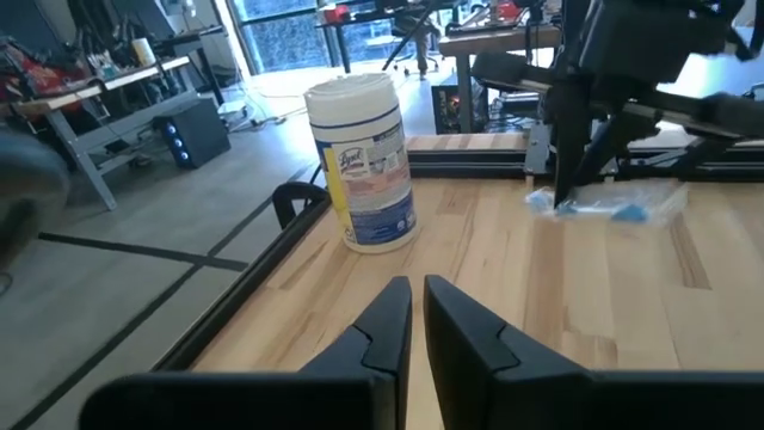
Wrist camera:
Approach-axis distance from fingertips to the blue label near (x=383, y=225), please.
35.6 cm

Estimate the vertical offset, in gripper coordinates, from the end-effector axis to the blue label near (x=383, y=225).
down 11.8 cm

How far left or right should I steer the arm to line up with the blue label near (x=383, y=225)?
left 1.2 cm

